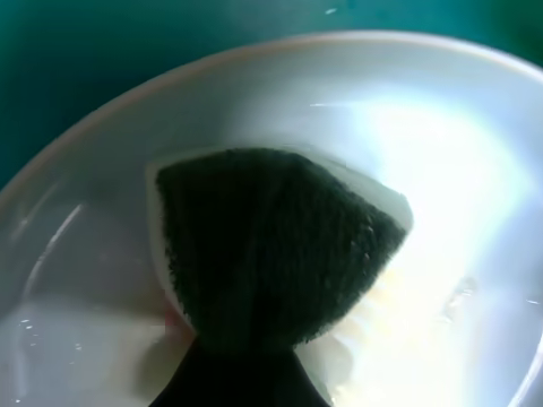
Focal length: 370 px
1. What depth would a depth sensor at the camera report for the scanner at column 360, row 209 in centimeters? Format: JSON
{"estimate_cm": null}
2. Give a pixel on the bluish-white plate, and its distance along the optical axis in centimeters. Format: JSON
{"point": [464, 136], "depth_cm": 9.4}
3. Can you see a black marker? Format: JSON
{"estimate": false}
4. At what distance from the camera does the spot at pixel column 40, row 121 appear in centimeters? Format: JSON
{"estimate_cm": 7.4}
